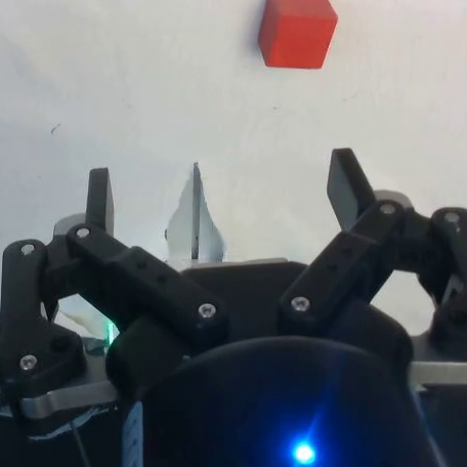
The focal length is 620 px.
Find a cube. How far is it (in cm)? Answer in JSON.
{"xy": [297, 31], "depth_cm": 52.2}
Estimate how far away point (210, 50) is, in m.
0.586
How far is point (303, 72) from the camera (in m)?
0.607
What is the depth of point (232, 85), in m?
0.614
